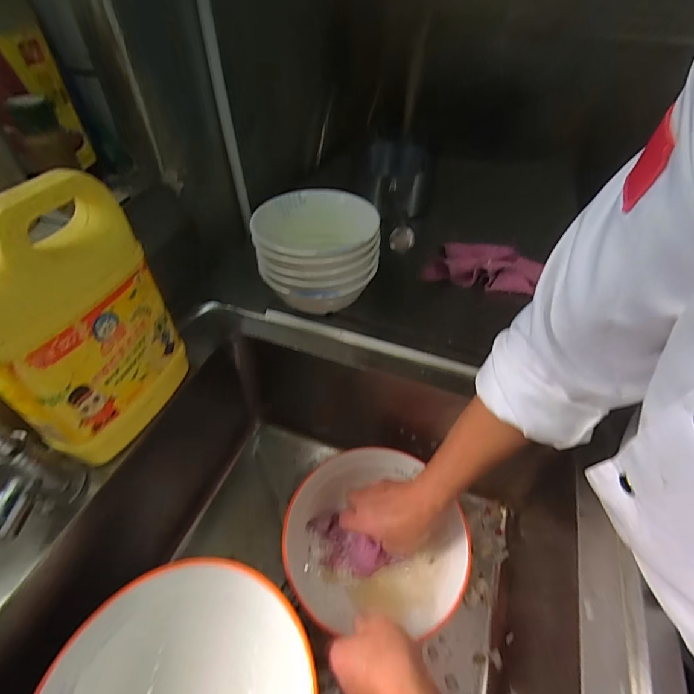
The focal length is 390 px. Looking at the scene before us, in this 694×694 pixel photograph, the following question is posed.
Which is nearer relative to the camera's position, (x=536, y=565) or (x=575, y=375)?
(x=575, y=375)

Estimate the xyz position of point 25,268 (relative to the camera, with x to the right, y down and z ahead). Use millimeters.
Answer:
(-213, -52, 261)

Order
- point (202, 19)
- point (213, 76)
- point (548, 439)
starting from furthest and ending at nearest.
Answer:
point (213, 76)
point (202, 19)
point (548, 439)

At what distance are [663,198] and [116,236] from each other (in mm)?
368

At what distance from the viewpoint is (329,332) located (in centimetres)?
49.5

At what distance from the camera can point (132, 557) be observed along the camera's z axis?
53.2 centimetres

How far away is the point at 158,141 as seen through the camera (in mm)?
468

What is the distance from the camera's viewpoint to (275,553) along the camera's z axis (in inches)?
20.55

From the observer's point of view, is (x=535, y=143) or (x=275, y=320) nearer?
(x=275, y=320)

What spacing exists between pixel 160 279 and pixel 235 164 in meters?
0.219

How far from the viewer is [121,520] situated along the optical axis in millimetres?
531

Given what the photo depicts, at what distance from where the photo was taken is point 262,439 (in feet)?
1.972

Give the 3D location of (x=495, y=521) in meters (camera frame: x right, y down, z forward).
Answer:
(0.202, 0.237, 0.536)

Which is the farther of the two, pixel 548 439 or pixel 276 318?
pixel 276 318

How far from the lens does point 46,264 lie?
27.2 cm

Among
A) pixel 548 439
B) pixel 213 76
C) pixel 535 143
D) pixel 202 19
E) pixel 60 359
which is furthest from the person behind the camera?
pixel 535 143

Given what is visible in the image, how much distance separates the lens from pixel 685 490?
0.671 feet

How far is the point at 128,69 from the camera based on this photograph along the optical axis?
410mm

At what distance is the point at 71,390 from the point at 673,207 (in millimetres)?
409

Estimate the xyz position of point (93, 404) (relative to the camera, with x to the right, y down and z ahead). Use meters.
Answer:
(-0.211, 0.048, 0.329)

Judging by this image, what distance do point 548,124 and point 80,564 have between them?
138.8 centimetres

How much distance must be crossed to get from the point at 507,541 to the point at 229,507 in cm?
37.5

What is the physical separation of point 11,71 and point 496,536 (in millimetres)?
728
